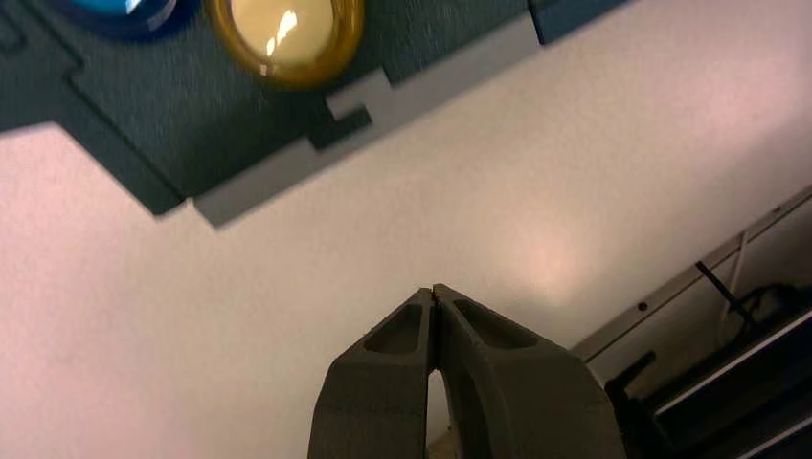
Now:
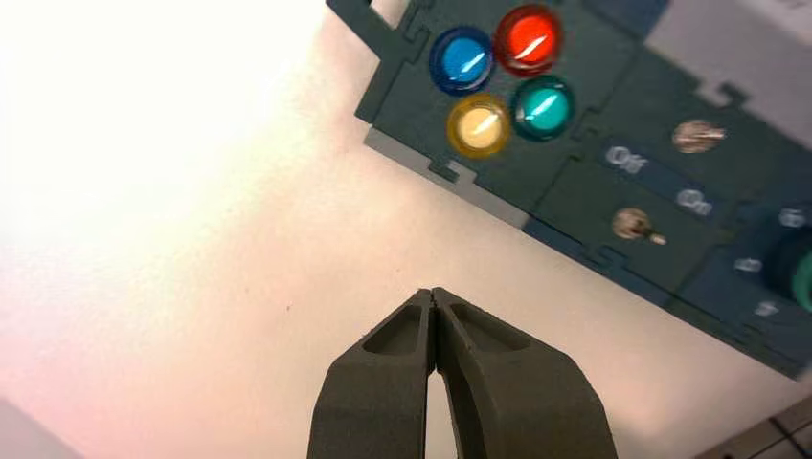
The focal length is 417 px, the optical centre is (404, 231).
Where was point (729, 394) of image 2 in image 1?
[657, 239]
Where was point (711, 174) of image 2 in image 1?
out of view
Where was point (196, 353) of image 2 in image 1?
out of view
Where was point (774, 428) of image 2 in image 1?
[697, 269]
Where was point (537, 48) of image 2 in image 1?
out of view
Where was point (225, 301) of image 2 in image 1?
out of view
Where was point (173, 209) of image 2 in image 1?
out of view
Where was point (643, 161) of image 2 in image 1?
out of view
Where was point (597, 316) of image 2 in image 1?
[473, 149]
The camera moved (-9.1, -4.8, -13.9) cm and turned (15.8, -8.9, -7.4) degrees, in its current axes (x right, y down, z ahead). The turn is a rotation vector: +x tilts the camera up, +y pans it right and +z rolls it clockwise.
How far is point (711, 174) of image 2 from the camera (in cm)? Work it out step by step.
Same point in image 1: out of view, so can't triangulate
Depth by eye ≈ 22.5 cm
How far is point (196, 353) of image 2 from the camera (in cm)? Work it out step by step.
Same point in image 1: out of view, so can't triangulate
Depth by eye ≈ 37.3 cm
